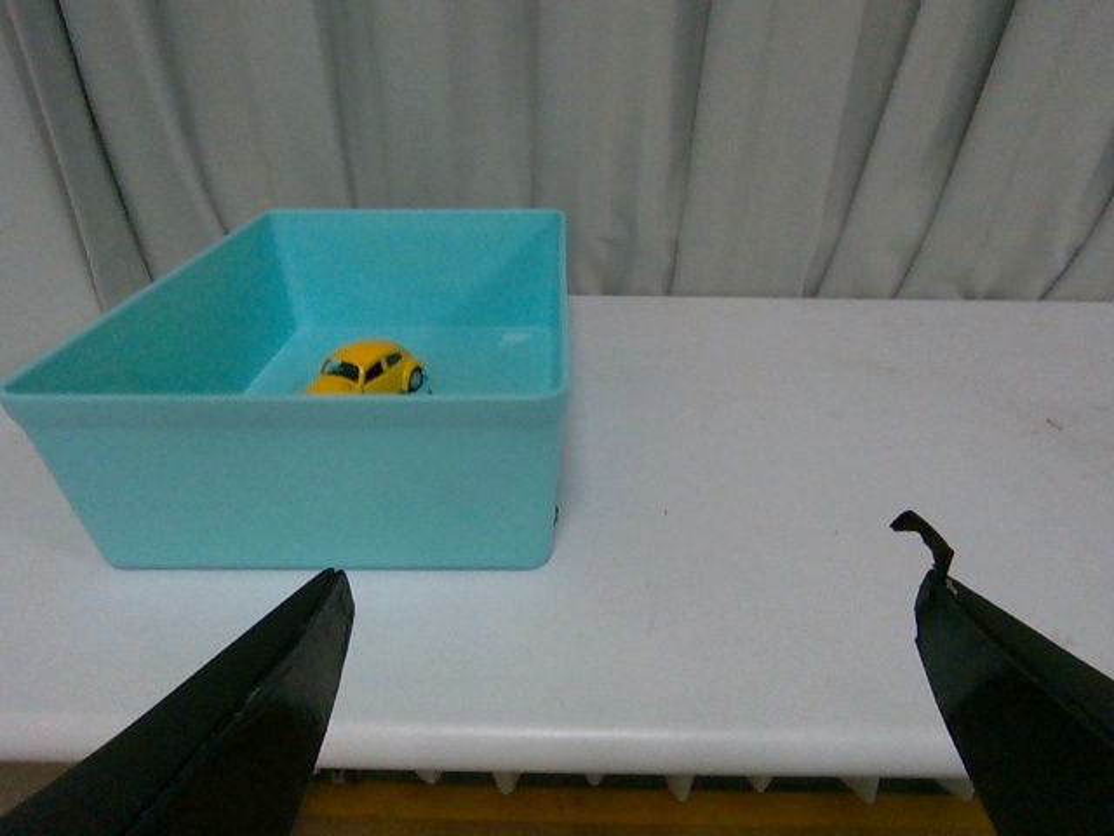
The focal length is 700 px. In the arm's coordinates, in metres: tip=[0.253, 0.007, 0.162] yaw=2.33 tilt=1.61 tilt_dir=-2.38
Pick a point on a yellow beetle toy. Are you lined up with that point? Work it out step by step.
Yellow beetle toy: at (369, 366)
Where the gripper would land if it went straight down: below the picture
Offset right in the picture ~ -0.138 m
Offset up in the picture ~ 0.372 m
Picture right, in the arm's axes = (cos(yaw), sin(yaw)) = (cos(2.33), sin(2.33)) = (-0.688, 0.725)
Picture up, in the arm's axes = (-sin(yaw), cos(yaw)) = (-0.725, -0.688)
Move = offset right * picture right + offset up * picture up = -0.138 * (-0.688, 0.725) + 0.372 * (-0.725, -0.688) = (-0.175, -0.356) m
Target = tip + move = (0.253, 0.007) + (-0.175, -0.356) = (0.078, -0.349) m
Distance to move = sqrt((-0.175)**2 + (-0.356)**2) = 0.397 m
Lined up (within 0.02 m)? 0.397 >= 0.02, so no
